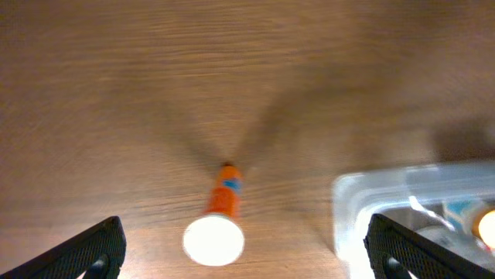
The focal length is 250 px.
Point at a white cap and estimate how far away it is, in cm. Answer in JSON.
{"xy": [213, 236], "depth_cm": 16.3}
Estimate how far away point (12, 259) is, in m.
0.32
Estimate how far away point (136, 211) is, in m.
0.31
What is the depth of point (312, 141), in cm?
29.1
